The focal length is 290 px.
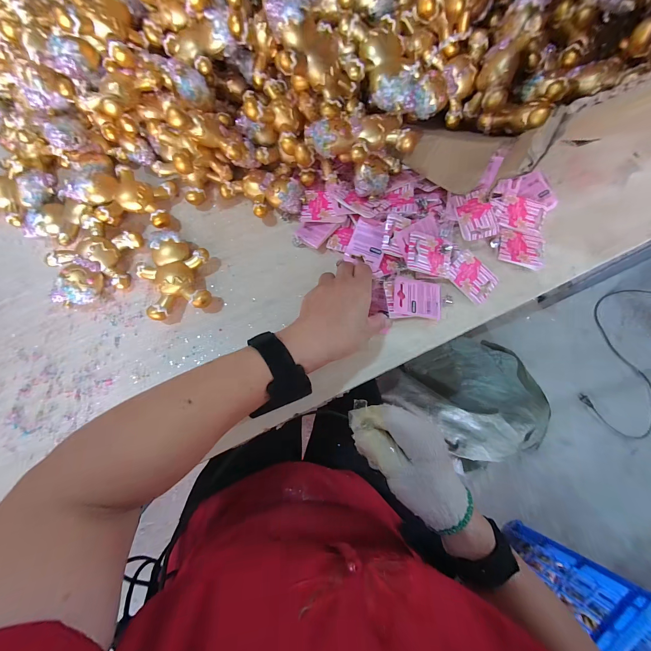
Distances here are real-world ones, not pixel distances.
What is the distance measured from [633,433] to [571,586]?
2.867 feet

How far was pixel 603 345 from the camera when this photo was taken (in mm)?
1314

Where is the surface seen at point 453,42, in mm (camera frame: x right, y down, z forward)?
(154, -339, 347)

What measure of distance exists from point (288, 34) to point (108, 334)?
15.26 inches

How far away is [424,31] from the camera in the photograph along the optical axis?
0.362 meters

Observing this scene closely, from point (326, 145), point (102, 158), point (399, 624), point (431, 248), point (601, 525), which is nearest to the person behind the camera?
point (399, 624)

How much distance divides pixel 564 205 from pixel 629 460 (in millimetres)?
1518

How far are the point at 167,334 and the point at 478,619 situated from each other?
0.393m

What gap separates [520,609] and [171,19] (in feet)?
2.463

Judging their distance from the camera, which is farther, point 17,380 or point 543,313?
point 543,313

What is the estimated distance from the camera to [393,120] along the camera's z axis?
1.121ft

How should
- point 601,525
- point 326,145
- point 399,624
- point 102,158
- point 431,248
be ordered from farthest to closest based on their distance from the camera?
point 601,525 > point 102,158 > point 431,248 > point 326,145 > point 399,624

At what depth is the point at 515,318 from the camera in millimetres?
1265

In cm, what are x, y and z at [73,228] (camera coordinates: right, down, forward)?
(-32.4, -12.5, 37.3)

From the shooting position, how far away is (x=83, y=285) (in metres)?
0.343

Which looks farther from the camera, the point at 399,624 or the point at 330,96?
the point at 330,96

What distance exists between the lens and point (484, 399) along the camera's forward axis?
0.771 meters

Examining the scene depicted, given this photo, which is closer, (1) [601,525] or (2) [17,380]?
(2) [17,380]

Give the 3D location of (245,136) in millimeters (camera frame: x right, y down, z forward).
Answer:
(-103, -243, 373)

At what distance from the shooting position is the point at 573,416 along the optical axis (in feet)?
4.182

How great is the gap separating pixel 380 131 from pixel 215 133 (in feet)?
0.620

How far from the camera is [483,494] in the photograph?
1095mm

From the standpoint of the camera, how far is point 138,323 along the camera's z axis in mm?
358
